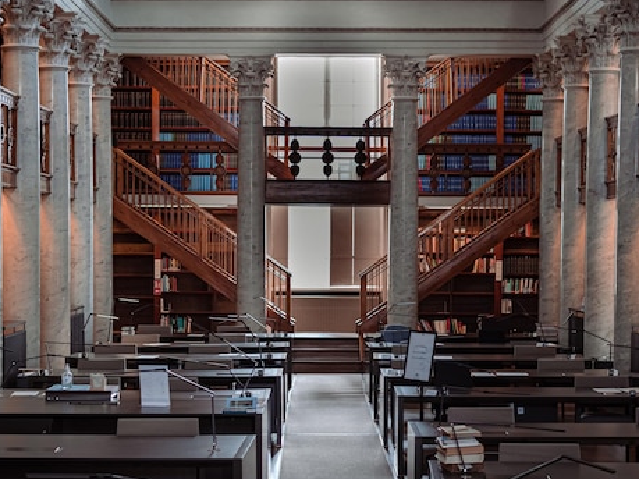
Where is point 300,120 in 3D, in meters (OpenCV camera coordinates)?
(-0.34, -2.09, 19.56)

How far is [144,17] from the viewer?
15898 millimetres

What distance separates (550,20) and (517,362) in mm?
5921

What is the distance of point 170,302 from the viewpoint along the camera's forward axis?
17329mm

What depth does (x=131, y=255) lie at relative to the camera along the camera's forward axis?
17233mm

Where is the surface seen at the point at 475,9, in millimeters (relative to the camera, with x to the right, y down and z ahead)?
(2224, -3286, 15912)

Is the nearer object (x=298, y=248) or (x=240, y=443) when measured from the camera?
(x=240, y=443)

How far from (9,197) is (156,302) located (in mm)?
5364

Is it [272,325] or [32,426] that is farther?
[272,325]

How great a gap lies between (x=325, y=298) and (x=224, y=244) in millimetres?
3075

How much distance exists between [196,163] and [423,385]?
1005 centimetres

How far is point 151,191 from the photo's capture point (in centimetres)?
1769

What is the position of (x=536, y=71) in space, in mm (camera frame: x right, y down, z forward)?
(3130, -2418, 16057)

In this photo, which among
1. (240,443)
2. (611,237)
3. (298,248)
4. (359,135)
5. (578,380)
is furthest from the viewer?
(298,248)

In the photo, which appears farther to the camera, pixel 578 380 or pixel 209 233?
pixel 209 233

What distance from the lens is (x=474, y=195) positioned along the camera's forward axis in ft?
53.8

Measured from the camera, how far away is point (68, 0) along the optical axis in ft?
44.0

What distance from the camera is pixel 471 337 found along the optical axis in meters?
14.0

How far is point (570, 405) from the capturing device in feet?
44.1

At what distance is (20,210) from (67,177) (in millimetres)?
1658

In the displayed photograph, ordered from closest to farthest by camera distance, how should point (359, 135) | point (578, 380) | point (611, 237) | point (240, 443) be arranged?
point (240, 443) → point (578, 380) → point (611, 237) → point (359, 135)

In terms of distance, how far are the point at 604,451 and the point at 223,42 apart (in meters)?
8.51

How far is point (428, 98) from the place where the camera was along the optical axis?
1837 centimetres
